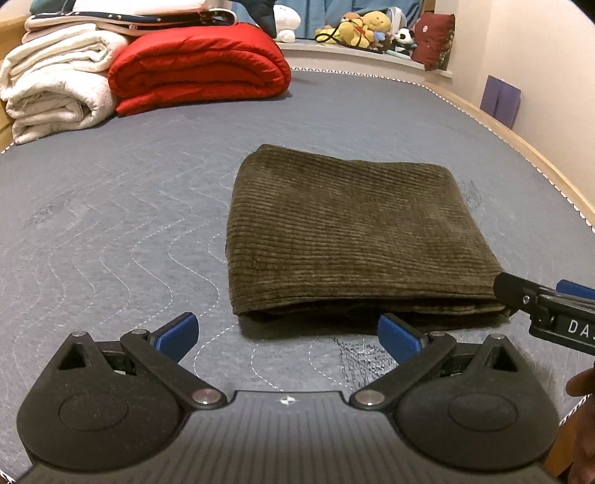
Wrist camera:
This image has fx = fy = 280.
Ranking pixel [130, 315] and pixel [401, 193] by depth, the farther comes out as pixel [401, 193].
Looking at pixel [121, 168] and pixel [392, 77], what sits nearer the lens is pixel [121, 168].
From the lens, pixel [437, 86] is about 117.3cm away.
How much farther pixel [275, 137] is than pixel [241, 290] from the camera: 34.2cm.
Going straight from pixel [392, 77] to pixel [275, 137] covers 110.6cm.
